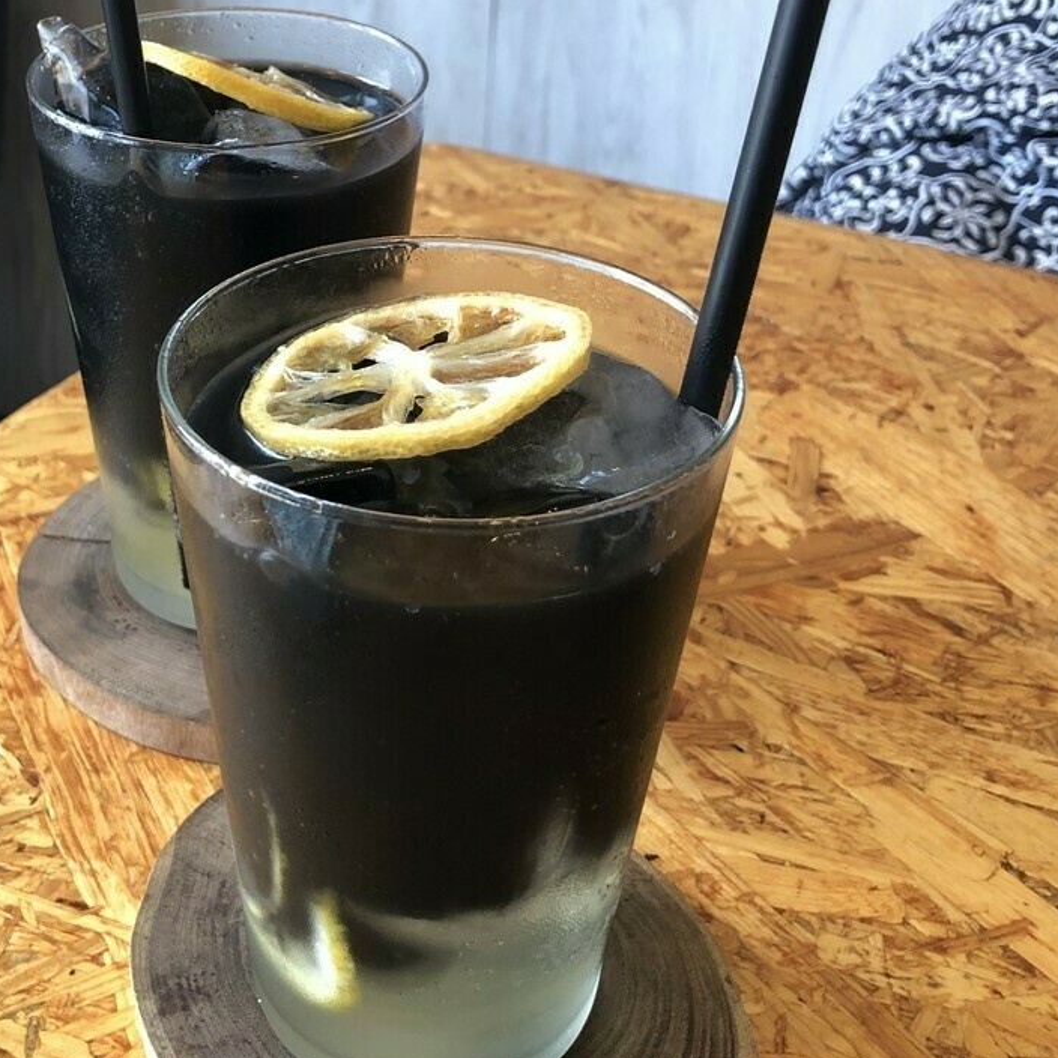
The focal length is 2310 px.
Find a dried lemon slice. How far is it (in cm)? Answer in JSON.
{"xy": [417, 376], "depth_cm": 37.3}
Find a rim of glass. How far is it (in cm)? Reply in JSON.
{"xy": [448, 520], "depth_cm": 32.6}
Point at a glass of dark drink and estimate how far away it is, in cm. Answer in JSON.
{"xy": [436, 637], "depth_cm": 33.6}
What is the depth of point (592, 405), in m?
0.377
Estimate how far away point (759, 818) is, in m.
0.444
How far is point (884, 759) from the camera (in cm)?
45.7
